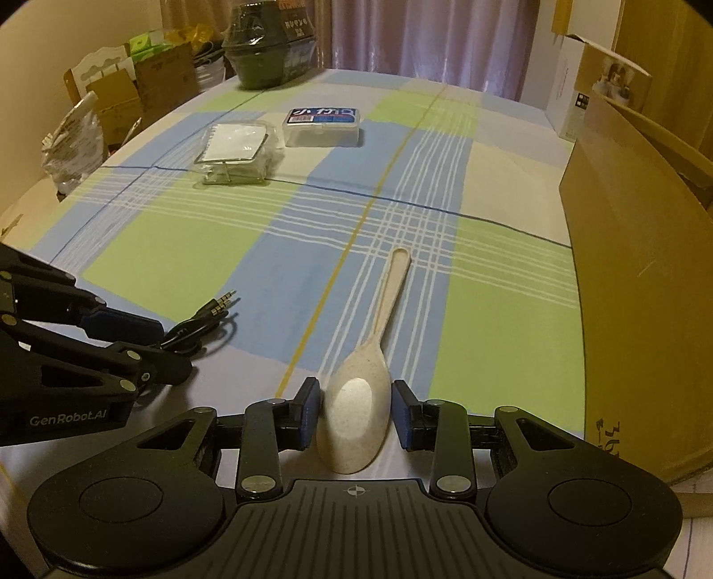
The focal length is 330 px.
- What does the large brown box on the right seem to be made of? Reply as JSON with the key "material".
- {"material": "cardboard"}
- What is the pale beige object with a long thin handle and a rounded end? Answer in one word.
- Spoon
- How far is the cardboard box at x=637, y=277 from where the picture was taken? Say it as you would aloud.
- One hundred thirty-two millimetres
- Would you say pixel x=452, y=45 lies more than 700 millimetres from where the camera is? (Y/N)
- Y
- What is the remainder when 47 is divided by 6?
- The remainder is 5
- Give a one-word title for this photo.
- Gripper
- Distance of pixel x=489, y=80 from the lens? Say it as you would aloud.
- One thousand ninety-six millimetres
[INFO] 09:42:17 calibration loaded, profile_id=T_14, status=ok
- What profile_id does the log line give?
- The profile_id in the log line is T_14.
